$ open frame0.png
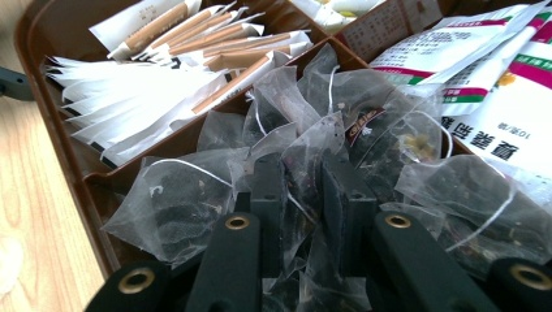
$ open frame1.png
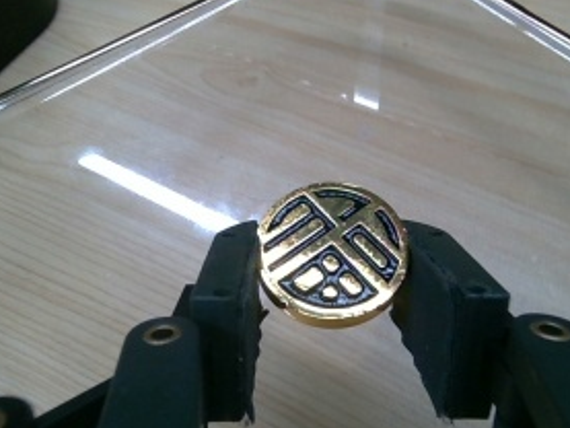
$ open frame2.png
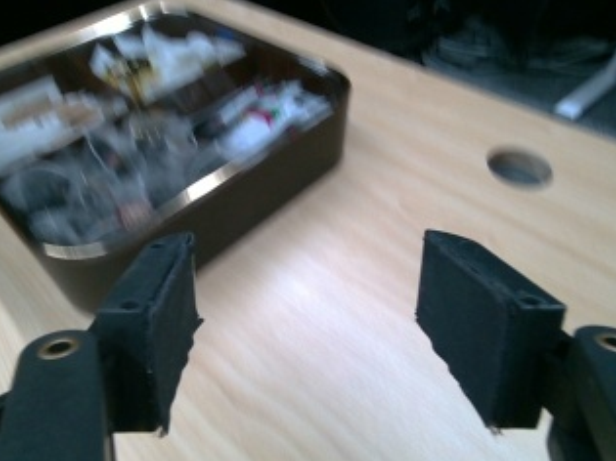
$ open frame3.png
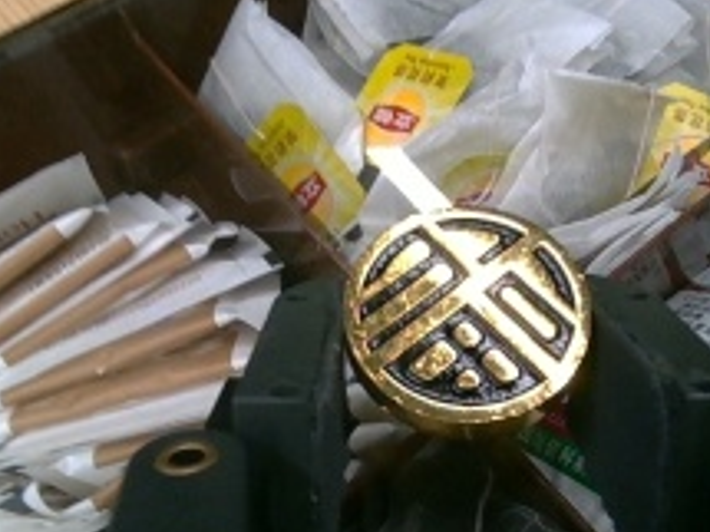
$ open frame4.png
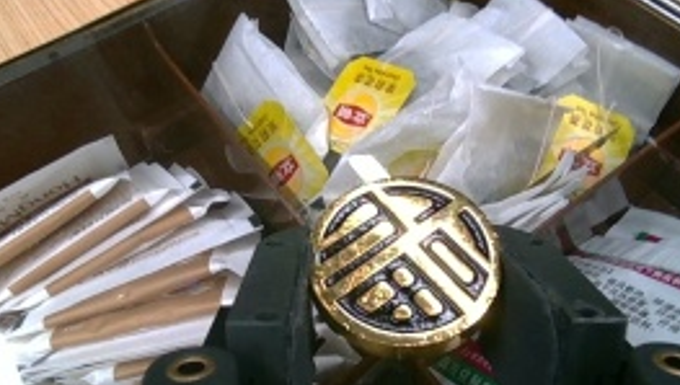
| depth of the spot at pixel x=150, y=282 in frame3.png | 16 cm |
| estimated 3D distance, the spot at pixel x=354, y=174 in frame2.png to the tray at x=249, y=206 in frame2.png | 11 cm |
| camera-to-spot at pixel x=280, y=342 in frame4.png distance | 7 cm |
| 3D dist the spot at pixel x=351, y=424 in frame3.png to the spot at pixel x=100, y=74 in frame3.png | 12 cm |
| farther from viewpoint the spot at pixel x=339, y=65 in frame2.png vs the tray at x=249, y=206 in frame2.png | the spot at pixel x=339, y=65 in frame2.png |
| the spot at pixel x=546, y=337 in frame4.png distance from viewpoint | 7 cm |
